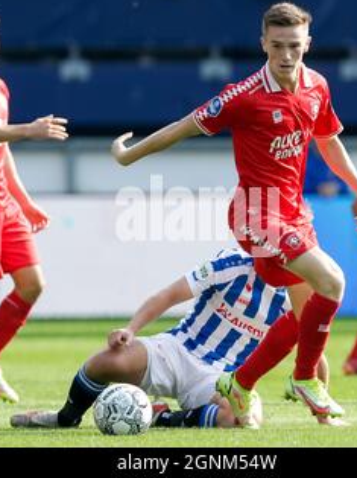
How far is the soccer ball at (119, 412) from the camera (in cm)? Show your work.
Opposite edges: (92, 409), (152, 409)
Actual span ≈ 22.8 cm
Apparent span = 152 − 92 = 60 px
Focal length ≈ 3560 px
Depth = focal length × actual span ÷ apparent span = 3560 × 22.8 ÷ 60 = 1352.8 cm
